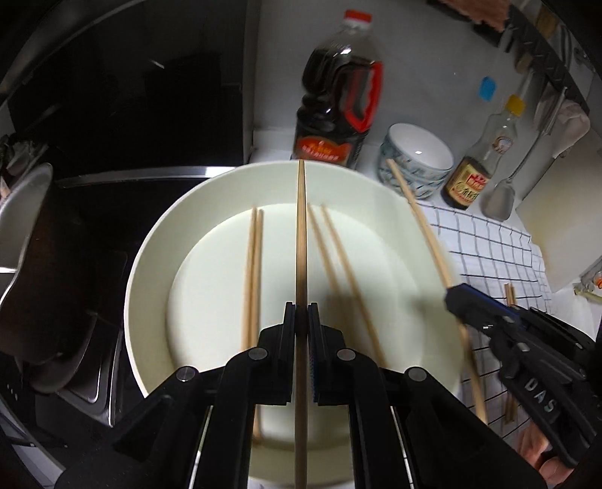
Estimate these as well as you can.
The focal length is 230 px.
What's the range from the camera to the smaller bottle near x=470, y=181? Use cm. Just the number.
31.0
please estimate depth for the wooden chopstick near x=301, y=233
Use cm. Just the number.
16.1
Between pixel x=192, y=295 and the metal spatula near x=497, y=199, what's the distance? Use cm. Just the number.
54.6
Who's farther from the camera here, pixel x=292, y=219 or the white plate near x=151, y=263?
pixel x=292, y=219
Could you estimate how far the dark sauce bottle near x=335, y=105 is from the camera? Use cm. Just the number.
23.7
